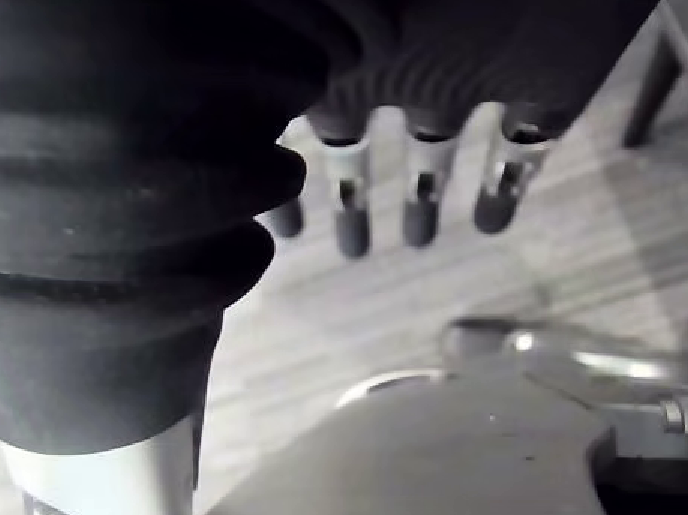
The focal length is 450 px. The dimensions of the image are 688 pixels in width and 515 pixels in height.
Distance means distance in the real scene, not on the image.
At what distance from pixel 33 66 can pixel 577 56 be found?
83 mm

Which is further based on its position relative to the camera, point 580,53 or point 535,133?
point 535,133

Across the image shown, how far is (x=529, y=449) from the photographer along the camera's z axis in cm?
11.1

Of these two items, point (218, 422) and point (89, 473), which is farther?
point (218, 422)

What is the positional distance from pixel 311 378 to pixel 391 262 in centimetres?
18.3

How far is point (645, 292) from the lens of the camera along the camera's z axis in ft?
1.512

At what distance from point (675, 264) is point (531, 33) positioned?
49.5 centimetres

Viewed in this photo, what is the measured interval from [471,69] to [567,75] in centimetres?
2.0

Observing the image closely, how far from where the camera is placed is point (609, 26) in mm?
75

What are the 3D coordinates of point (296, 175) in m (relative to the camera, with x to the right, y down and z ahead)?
(-0.007, -0.012, 0.071)

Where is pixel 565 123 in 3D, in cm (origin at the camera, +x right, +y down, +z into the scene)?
(5.4, -3.2, 10.8)

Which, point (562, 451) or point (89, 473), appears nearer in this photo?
point (89, 473)

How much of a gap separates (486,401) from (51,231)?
0.126 m

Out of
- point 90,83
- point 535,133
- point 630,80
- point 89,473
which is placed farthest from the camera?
point 630,80

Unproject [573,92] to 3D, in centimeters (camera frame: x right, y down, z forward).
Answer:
(4.8, -3.4, 9.3)

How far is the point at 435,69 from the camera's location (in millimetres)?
99

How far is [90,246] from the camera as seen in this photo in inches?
1.81

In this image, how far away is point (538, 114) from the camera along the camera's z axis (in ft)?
0.343

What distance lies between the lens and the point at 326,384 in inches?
22.76

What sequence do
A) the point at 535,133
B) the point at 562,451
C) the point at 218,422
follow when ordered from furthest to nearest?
1. the point at 218,422
2. the point at 535,133
3. the point at 562,451

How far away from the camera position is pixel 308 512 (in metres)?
0.089

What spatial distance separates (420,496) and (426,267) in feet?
1.570

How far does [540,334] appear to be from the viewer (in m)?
0.492
